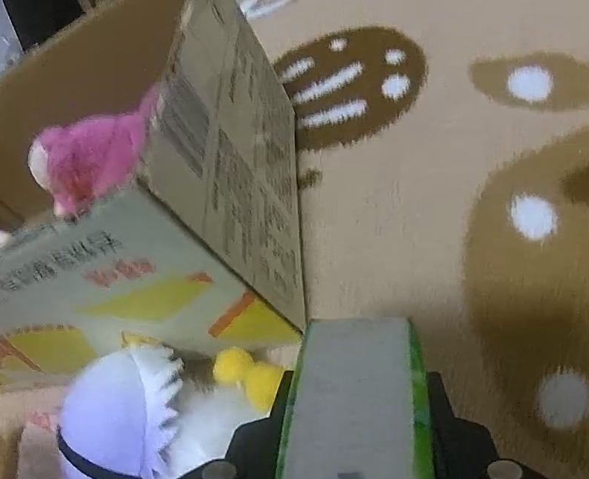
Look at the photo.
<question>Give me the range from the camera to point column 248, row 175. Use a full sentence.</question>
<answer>The distance between the lens and point column 248, row 175 is 17.0 cm.</answer>
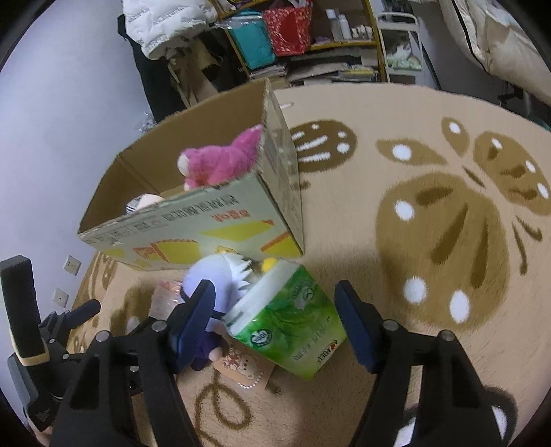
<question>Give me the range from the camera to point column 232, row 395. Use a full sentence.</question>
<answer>The distance between the lens and point column 232, row 395 is 13.9 cm.</answer>
